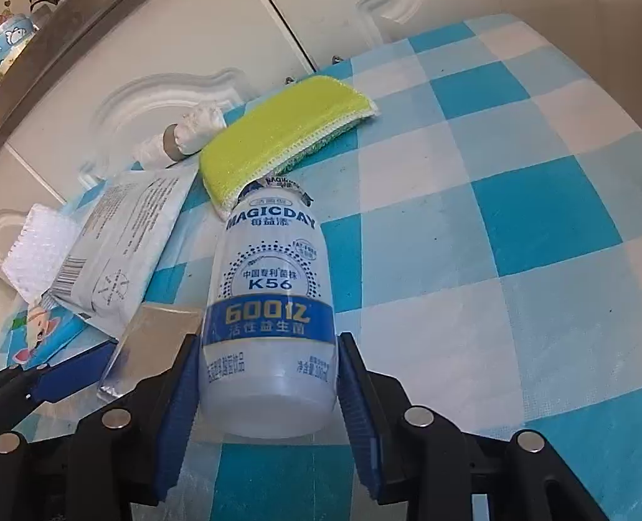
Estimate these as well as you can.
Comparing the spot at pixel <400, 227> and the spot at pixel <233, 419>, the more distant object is the spot at pixel <400, 227>.
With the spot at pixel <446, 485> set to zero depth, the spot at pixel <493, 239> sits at 3.5 inches.
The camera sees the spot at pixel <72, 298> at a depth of 8.8 inches.
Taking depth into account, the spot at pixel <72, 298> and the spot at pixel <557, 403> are 10.8 inches apart.
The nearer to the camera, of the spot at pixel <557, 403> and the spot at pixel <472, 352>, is the spot at pixel <557, 403>.
